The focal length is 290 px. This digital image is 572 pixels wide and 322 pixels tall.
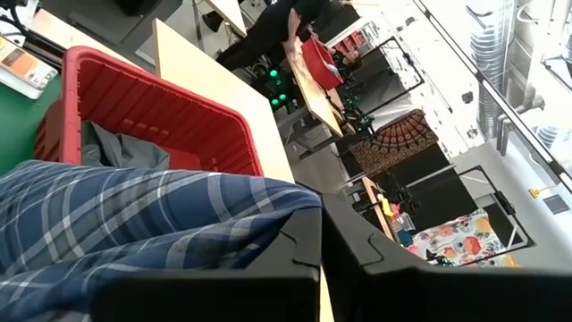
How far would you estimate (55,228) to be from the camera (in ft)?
0.433

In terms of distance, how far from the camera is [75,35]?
0.775 m

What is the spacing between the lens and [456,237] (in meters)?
3.377

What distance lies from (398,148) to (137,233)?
3.806m

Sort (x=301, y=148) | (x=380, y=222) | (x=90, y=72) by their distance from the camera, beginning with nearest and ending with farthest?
(x=90, y=72) → (x=380, y=222) → (x=301, y=148)

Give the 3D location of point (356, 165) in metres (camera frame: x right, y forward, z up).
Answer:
(0.908, 3.829, -0.040)

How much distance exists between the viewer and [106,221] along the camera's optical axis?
12.6 cm

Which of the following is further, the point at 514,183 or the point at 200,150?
the point at 514,183

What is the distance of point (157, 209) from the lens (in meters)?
0.119

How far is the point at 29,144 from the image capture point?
555 mm

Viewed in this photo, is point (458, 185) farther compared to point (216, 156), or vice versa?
point (458, 185)

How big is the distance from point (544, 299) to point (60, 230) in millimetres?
165

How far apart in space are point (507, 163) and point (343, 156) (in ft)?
6.356

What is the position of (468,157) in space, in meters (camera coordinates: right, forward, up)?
(2.262, 3.597, 0.051)

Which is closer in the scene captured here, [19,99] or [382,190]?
[19,99]

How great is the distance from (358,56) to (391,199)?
1.747 m

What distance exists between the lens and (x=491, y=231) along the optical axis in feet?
10.797

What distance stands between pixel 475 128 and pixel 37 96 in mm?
4032

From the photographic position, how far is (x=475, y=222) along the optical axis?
3.349 metres

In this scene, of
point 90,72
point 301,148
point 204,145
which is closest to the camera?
point 90,72

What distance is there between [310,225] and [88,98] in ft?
2.199

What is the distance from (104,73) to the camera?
0.555m

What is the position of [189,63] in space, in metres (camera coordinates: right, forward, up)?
(-0.407, 1.216, 0.414)
